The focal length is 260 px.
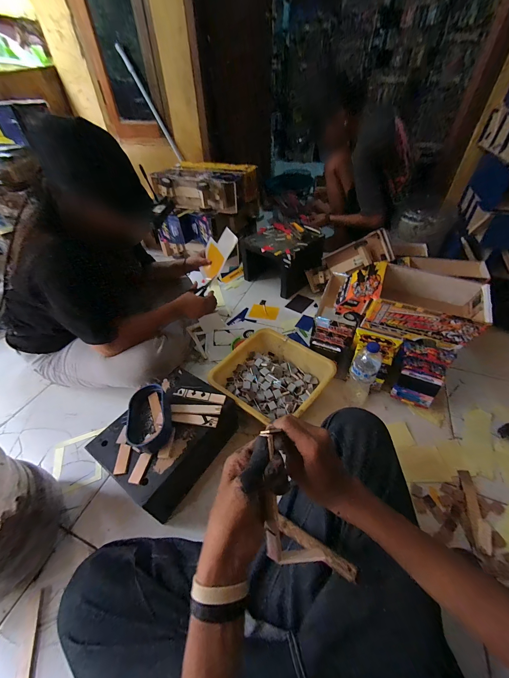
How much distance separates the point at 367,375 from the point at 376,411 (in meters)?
0.16

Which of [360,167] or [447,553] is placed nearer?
[447,553]

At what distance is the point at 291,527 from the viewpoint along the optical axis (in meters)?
0.44

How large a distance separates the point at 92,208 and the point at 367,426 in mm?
748

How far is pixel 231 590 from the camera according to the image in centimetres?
25.6

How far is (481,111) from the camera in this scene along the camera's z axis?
3.388 ft

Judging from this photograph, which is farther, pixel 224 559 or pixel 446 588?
pixel 446 588

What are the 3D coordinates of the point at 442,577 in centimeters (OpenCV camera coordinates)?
(22.7, 28.8, 31.2)

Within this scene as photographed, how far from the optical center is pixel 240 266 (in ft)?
4.36

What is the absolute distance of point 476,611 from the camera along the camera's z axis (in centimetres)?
29.3

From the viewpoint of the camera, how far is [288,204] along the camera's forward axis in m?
1.58

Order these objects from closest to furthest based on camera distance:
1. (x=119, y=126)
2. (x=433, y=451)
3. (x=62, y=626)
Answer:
(x=62, y=626), (x=433, y=451), (x=119, y=126)

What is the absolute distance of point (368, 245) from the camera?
0.97 meters

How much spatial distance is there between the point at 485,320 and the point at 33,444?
117.5 cm

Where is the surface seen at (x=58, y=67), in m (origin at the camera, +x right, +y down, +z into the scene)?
(-1.008, -1.399, 1.329)

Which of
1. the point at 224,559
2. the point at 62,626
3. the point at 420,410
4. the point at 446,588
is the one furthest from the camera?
the point at 420,410

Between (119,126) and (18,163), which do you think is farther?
(119,126)

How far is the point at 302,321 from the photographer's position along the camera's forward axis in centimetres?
106.4

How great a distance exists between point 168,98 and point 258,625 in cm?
194.5

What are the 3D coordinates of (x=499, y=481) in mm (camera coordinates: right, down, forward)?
(577, 337, 609)

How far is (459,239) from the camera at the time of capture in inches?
40.23

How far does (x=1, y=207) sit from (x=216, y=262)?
103.6 centimetres

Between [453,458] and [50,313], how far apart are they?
1.08 metres
